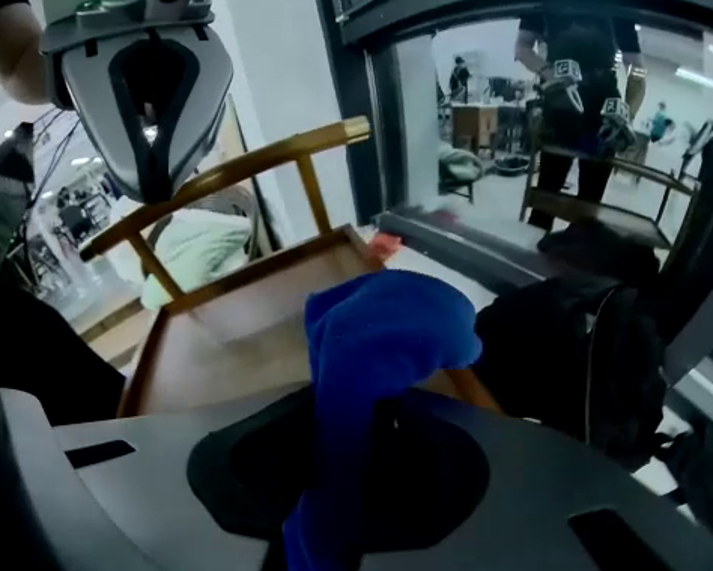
Input: How much larger is the depth of the point at (449, 244) than that of the wooden chair at (235, 176) in centimetres? Number only.
Output: 43.5
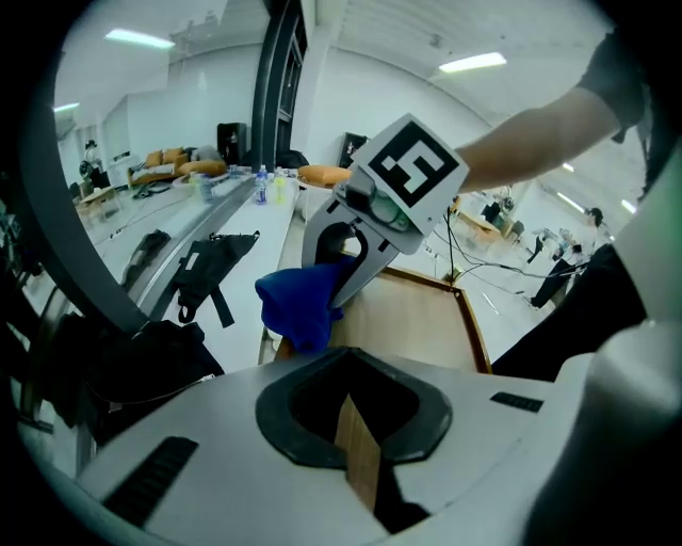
Input: How much larger is the depth of the point at (425, 267) than that of the table at (417, 319) in centimetres? Number only.
Output: 140.6
